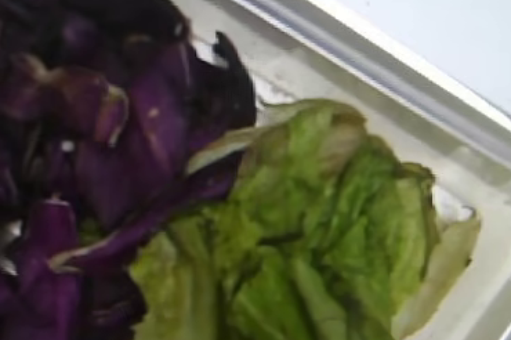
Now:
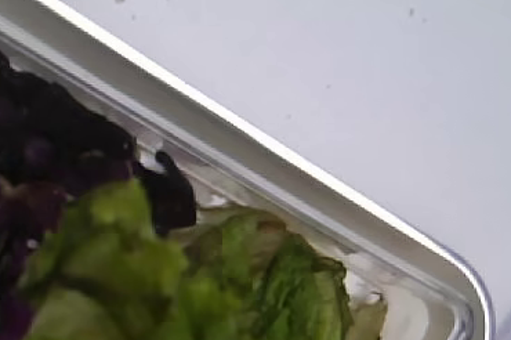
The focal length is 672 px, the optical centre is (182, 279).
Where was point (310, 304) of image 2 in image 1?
[389, 217]
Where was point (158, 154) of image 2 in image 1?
[216, 39]
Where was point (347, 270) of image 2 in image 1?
[435, 178]
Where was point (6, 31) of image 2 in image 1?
out of view
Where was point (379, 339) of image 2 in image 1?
[469, 262]
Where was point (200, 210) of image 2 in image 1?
[263, 107]
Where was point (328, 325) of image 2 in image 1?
[409, 243]
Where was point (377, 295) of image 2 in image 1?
[470, 209]
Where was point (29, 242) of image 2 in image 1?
[65, 144]
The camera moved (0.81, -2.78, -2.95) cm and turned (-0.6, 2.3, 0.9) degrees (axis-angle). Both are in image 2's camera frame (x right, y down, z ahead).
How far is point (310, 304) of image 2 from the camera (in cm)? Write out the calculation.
In image 1: (389, 217)
Lens distortion: small
Corrected for the turn = (389, 217) rotated by (0.6, -2.3, -0.9) degrees = (359, 208)
Parallax in y = 208 - 304 = -96 px
Pixels from centre = 208 - 279 = -71 px
Depth = (focal length * move down - pixels from centre * move ahead) / parallax = (672 * (-2.78) - (-71) * (-2.95)) / (-96) = (-1868.16 - 209.45) / (-96) = -2077.61 / (-96) = 21.6 cm
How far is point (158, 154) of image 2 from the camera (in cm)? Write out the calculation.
In image 1: (216, 39)
Lens distortion: small
Corrected for the turn = (216, 39) rotated by (0.6, -2.3, -0.9) degrees = (185, 31)
Parallax in y = 31 - 154 = -123 px
Pixels from centre = 31 - 279 = -248 px
Depth = (focal length * move down - pixels from centre * move ahead) / parallax = (672 * (-2.78) - (-248) * (-2.95)) / (-123) = (-1868.16 - 731.6) / (-123) = -2599.76 / (-123) = 21.1 cm
